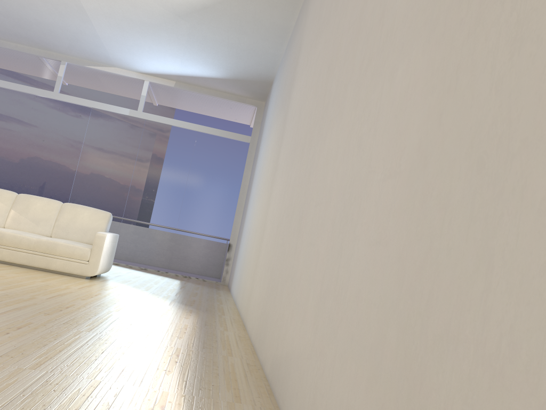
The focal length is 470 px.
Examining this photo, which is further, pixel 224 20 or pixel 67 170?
pixel 67 170

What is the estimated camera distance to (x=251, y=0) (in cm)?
560

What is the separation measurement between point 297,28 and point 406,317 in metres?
4.96

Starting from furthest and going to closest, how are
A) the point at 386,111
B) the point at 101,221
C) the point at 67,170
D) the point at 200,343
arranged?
the point at 67,170, the point at 101,221, the point at 200,343, the point at 386,111

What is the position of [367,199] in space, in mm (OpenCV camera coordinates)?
(298, -16, 1499)

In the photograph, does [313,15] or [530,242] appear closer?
[530,242]

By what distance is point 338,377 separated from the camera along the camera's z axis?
1.41 meters

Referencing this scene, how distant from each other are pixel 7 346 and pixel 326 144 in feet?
5.98

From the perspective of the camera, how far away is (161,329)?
342cm

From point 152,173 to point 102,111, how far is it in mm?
1479

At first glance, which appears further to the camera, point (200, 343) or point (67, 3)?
point (67, 3)

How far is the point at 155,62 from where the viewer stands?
324 inches

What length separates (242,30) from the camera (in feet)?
21.0

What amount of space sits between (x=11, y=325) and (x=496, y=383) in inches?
107

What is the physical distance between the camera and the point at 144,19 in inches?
262

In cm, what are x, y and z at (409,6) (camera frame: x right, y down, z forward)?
(43, -62, 149)

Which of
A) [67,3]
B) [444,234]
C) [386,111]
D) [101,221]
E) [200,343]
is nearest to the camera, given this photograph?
[444,234]

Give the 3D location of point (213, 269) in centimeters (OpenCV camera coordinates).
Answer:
(-112, 121, 882)

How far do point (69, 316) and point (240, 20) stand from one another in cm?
439

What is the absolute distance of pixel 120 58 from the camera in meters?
8.35

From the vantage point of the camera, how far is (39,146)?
13.2m

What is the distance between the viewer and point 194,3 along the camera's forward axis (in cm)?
593

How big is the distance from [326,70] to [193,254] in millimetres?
6509
